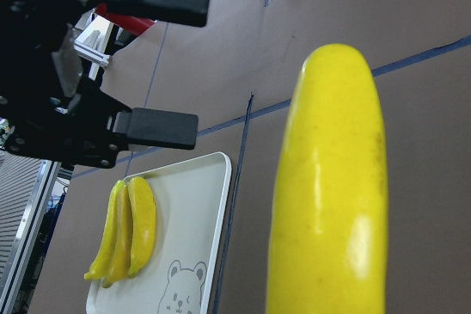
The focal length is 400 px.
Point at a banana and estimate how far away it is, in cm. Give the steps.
Location: (329, 218)
Opposite edges: (274, 193), (387, 196)
Apparent span = √((387 - 274)² + (196 - 193)²) = 113 px
True span ≈ 4.0 cm
Distance from the camera = focal length × true span / apparent span = 400 × 4.0 / 113 = 14.2 cm
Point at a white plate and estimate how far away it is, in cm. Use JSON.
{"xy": [140, 305], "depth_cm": 62.2}
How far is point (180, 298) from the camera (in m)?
0.550
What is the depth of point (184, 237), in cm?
60.0
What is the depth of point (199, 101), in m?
0.724
